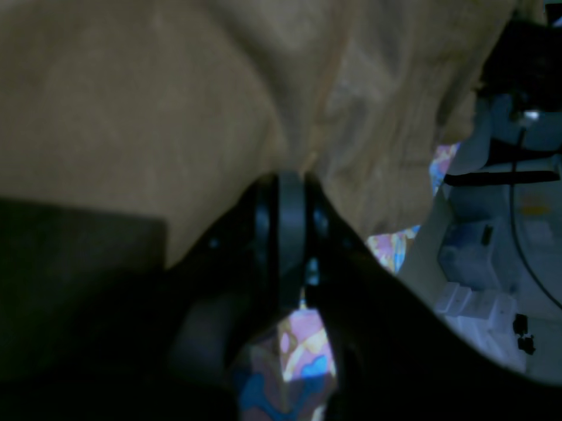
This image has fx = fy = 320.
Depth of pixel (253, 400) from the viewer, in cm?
12.3 centimetres
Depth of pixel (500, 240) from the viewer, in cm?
175.7 centimetres
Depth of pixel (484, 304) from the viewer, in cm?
151.1 centimetres
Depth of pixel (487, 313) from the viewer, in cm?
143.5 centimetres
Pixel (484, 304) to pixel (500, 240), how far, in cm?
45.7 centimetres
